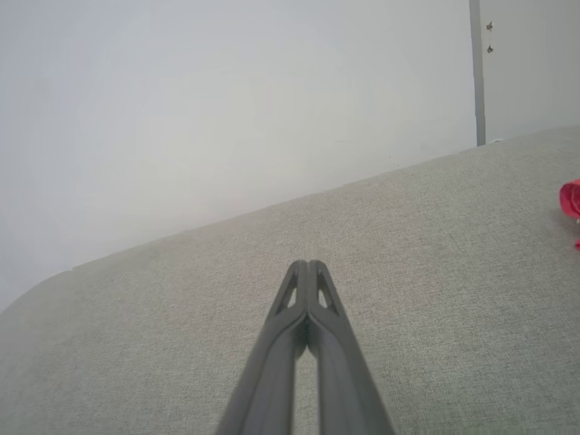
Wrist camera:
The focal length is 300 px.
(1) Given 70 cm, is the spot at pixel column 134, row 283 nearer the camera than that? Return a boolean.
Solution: true
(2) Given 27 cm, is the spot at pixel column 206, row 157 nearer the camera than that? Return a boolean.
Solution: false
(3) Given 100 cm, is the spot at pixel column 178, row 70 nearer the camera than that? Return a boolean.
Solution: true
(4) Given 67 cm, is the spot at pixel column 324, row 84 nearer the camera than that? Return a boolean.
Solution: true
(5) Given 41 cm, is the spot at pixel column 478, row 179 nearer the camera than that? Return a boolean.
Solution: true
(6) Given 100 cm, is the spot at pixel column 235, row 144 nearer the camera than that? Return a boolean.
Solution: true
